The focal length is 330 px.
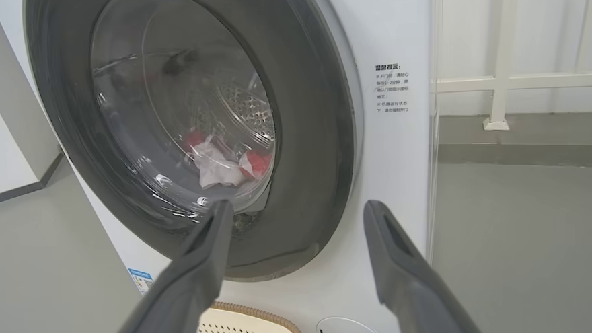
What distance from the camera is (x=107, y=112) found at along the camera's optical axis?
45.7 centimetres

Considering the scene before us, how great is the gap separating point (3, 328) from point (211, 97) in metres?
0.755

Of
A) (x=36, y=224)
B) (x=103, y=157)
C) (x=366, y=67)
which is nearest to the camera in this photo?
(x=366, y=67)

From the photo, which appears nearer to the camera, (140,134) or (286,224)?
(286,224)

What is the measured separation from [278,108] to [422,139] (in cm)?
14.0

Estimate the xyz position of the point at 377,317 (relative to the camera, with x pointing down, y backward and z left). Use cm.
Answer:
(20.1, -44.6, -10.8)

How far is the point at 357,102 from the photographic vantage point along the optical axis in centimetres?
30.5

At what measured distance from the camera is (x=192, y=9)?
365 mm

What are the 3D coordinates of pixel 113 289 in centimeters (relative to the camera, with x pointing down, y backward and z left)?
(29.5, -77.6, 43.7)

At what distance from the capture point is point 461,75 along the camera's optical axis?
95.7cm

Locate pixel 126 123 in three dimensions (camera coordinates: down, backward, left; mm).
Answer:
(-64, -476, 251)

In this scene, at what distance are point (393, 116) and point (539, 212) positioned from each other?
667 millimetres

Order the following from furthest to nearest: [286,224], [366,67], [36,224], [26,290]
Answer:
1. [36,224]
2. [26,290]
3. [286,224]
4. [366,67]

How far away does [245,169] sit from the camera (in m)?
0.495

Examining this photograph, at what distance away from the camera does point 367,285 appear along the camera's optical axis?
16.69 inches

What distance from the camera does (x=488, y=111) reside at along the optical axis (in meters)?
0.985

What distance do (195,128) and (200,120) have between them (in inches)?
0.85

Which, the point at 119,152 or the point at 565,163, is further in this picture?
the point at 565,163

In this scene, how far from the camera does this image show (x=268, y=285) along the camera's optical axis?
0.504 meters

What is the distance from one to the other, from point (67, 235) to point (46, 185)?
532 mm

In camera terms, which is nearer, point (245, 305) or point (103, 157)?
point (103, 157)

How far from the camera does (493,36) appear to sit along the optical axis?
885mm

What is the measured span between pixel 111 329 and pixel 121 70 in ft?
1.774
